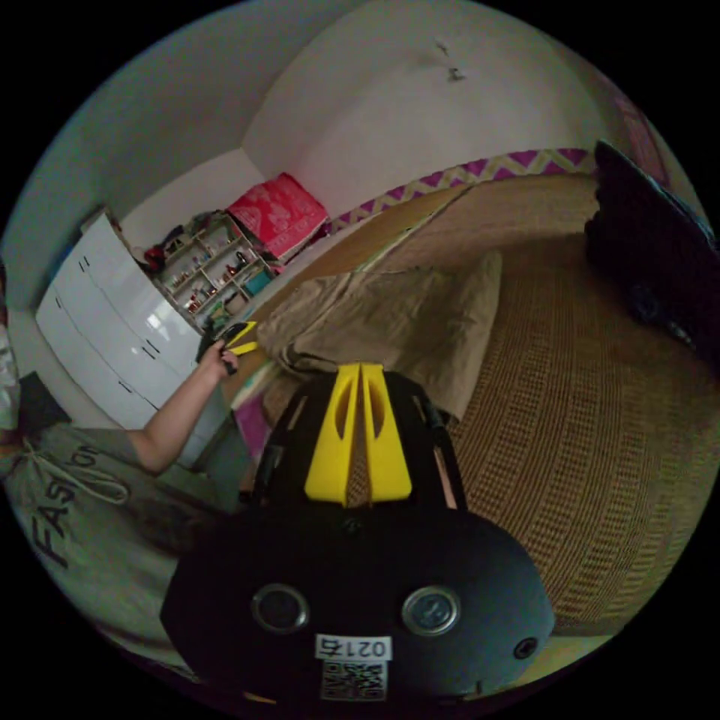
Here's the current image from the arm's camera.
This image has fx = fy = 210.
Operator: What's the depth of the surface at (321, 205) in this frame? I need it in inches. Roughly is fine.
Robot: Maybe 112 in.
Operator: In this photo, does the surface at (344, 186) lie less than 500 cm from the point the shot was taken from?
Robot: Yes
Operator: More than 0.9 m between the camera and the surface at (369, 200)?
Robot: Yes
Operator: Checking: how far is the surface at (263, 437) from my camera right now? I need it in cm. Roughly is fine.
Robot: About 43 cm from the camera.
